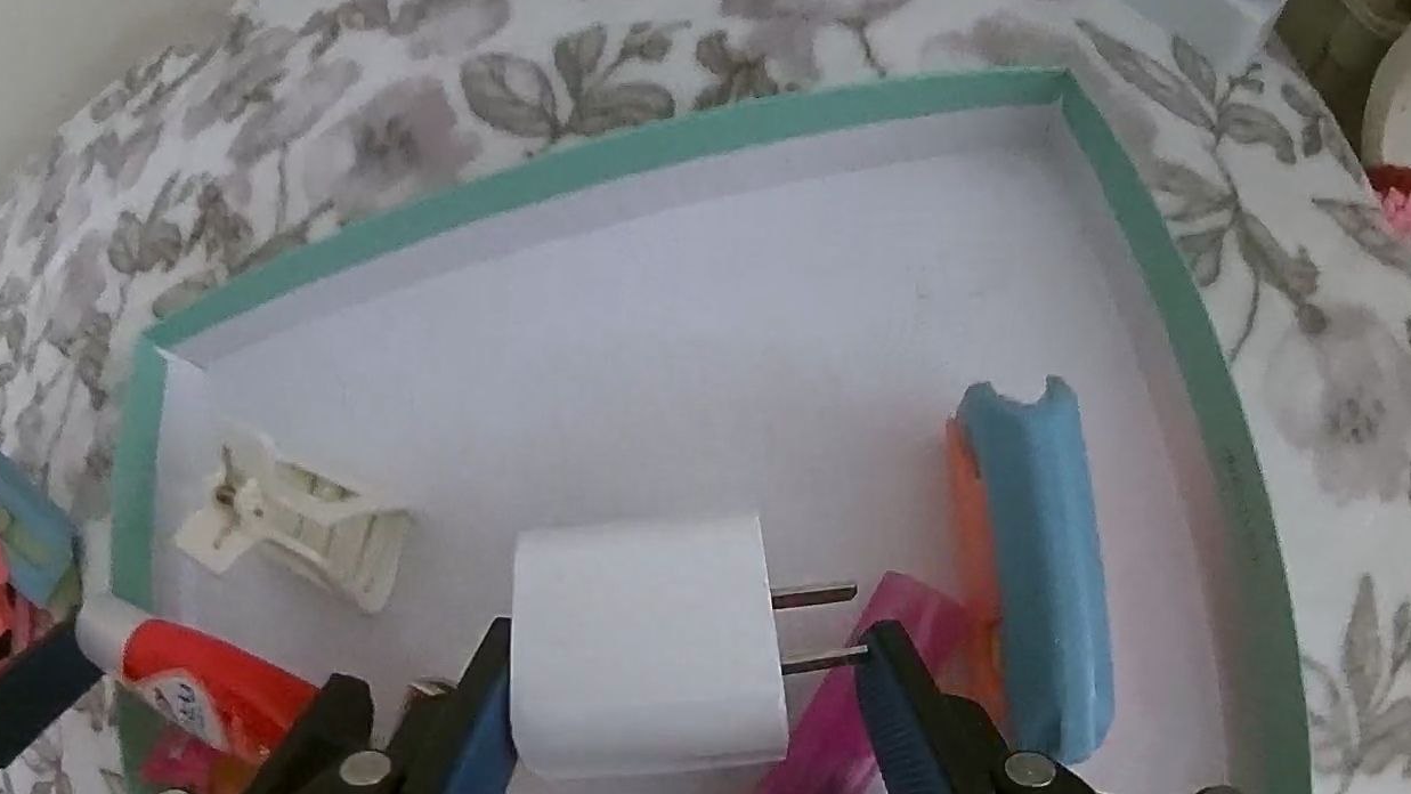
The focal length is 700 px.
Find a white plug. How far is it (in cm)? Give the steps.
Position in the image: (643, 643)
Endpoints: (677, 519), (690, 773)
Size in the image = sqrt((690 - 677)^2 + (773 - 519)^2) = 254 px
Real size: about 4.1 cm
Distance = focal length * real size / size in the image = 700 * 4.1 / 254 = 11.3 cm
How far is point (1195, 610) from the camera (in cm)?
12.9
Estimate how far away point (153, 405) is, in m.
0.184
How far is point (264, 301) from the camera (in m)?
0.185
